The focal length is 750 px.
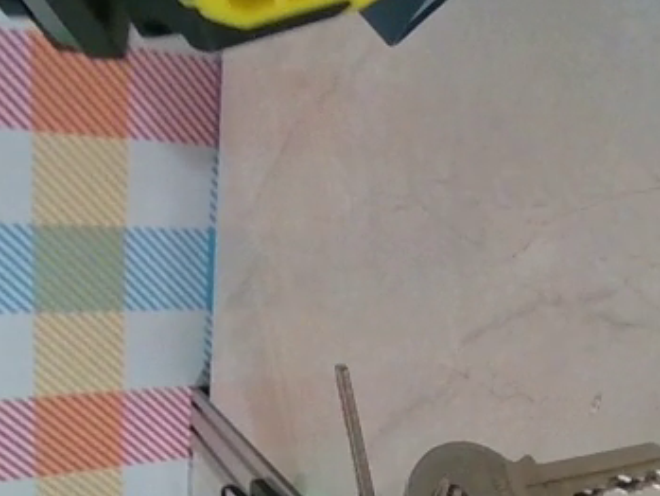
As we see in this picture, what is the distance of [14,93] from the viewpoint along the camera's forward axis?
2.354ft

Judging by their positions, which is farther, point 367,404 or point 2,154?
point 2,154

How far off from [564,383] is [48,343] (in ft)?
1.93

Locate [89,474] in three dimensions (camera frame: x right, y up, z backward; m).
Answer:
(-0.258, -0.243, -0.794)

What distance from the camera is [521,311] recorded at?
0.34m

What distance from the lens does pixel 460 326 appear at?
14.99 inches

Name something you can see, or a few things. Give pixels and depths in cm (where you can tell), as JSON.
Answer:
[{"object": "key", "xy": [524, 493], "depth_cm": 9.6}, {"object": "thin metal strip", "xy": [358, 449]}]

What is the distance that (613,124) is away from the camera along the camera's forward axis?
293mm

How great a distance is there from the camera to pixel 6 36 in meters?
0.71

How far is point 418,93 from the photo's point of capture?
0.42 m

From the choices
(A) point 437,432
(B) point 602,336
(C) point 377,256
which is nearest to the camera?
(B) point 602,336

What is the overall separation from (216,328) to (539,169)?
1.594ft

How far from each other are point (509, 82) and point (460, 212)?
69 mm

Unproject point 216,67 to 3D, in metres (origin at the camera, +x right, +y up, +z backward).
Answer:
(-0.115, 0.183, -0.793)

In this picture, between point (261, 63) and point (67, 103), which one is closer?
point (261, 63)

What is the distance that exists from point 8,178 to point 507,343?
54.8 centimetres

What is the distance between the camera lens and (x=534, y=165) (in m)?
0.33

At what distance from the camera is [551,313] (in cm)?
32.0
